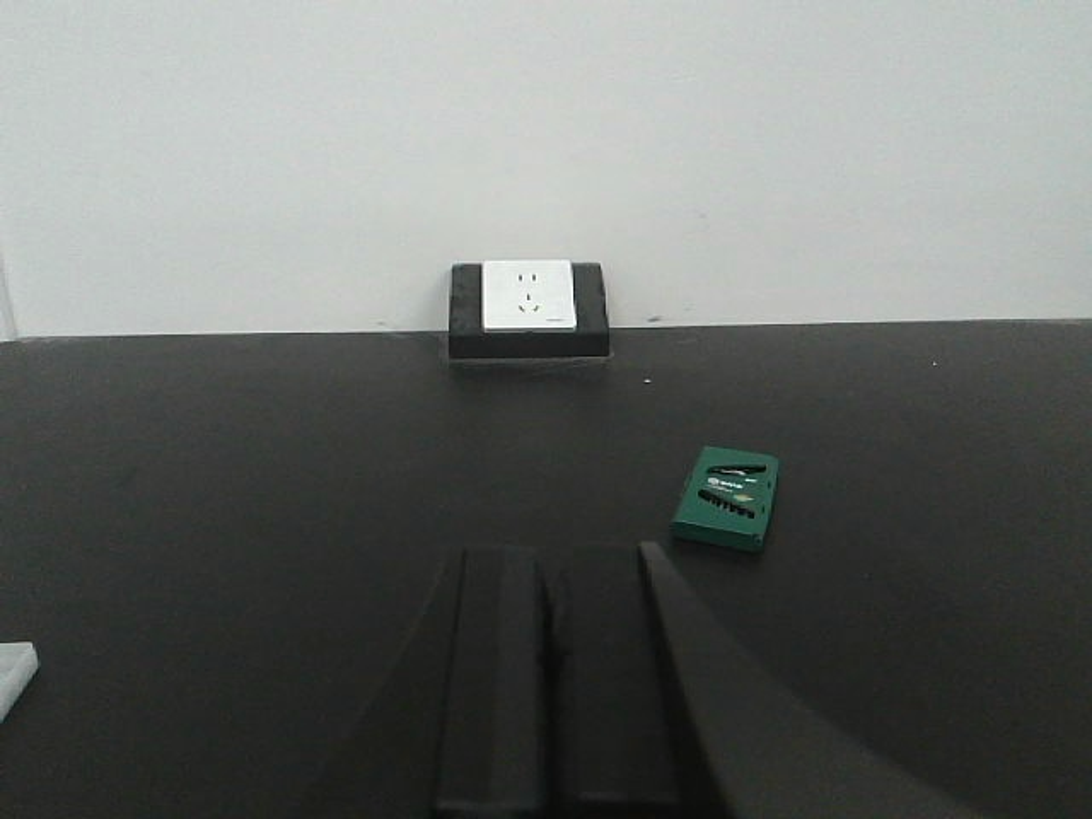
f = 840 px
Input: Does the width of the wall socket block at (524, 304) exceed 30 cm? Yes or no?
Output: No
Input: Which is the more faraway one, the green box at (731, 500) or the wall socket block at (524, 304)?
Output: wall socket block
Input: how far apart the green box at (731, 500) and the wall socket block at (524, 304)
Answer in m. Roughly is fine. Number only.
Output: 0.33
